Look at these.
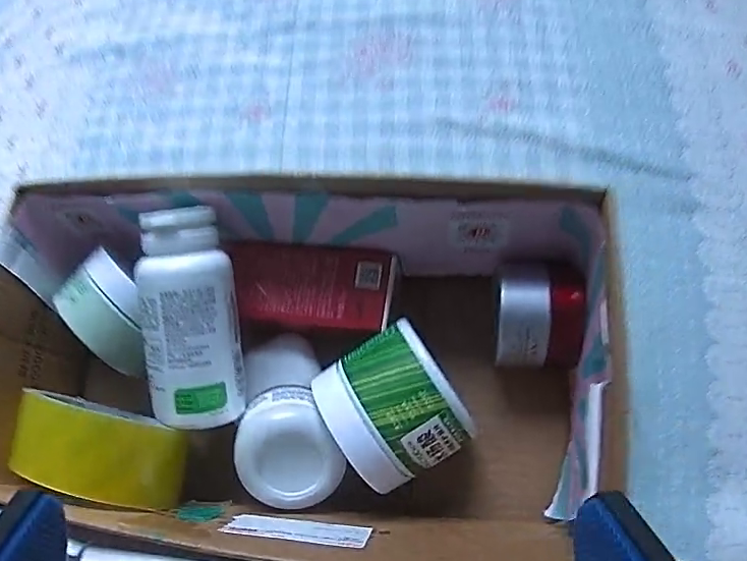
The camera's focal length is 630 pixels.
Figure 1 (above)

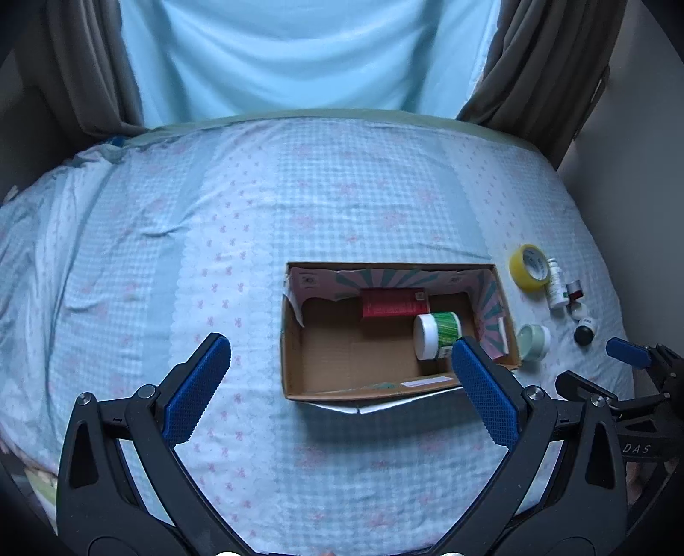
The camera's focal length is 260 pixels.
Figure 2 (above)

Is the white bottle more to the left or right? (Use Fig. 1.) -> left
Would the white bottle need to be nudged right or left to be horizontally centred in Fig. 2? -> left
